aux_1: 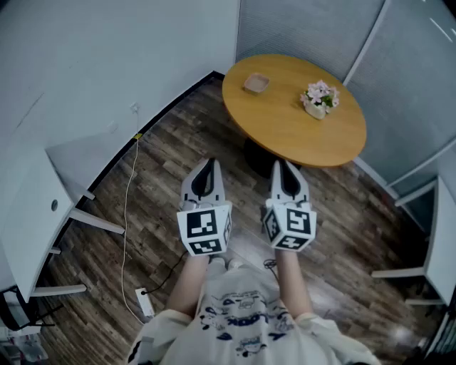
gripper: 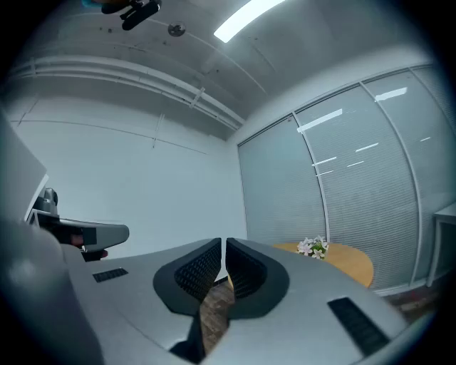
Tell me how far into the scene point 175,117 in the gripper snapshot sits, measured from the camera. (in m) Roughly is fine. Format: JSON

{"result_m": 1.5}

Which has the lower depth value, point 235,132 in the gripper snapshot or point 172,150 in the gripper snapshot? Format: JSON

{"result": "point 172,150 in the gripper snapshot"}

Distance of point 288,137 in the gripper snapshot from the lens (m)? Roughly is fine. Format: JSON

{"result_m": 1.3}

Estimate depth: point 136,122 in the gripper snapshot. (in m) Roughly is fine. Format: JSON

{"result_m": 1.0}

